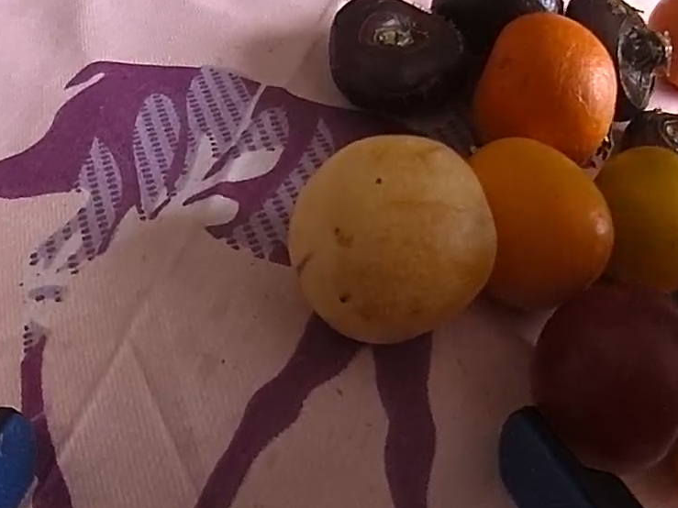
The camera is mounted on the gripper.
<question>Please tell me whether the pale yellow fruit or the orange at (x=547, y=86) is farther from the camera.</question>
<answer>orange</answer>
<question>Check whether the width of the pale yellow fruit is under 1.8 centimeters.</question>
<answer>no</answer>
